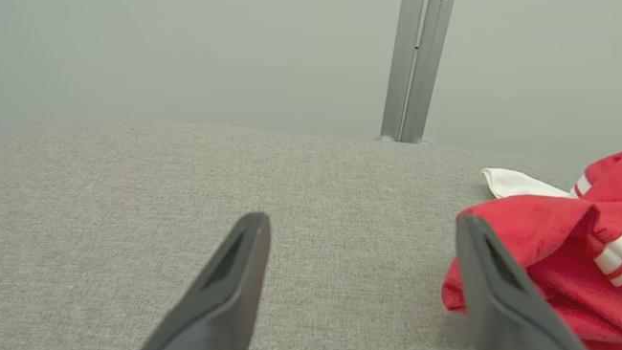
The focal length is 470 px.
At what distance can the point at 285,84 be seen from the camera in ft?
2.50

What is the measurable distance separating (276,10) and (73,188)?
0.46m

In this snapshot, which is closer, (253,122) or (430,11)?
(430,11)

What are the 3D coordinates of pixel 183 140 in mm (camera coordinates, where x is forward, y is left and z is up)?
(434, 114, 31)

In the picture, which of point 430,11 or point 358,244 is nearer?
point 358,244

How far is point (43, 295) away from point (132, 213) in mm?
80

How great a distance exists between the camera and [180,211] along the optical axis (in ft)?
1.06

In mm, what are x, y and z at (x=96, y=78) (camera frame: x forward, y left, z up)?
(773, 337, 151)

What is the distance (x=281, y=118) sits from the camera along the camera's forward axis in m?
0.79

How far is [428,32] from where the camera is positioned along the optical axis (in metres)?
0.71

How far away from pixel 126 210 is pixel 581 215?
0.28m

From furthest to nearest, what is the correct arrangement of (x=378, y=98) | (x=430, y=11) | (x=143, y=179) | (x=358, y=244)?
(x=378, y=98) > (x=430, y=11) > (x=143, y=179) > (x=358, y=244)

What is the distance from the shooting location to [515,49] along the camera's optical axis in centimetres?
71.6

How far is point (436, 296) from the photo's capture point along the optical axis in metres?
0.26

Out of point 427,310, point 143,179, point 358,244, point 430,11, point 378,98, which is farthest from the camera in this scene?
point 378,98

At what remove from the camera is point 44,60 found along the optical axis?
2.502 ft

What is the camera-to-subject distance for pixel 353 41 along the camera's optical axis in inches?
28.56

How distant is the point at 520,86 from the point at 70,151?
0.65 m

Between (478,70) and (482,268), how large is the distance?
27.96 inches

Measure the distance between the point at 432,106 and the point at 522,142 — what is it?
17.4cm

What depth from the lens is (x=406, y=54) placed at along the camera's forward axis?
0.73m

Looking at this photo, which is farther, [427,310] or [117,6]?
[117,6]

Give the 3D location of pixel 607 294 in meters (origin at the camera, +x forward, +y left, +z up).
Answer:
(0.208, -0.141, -0.057)
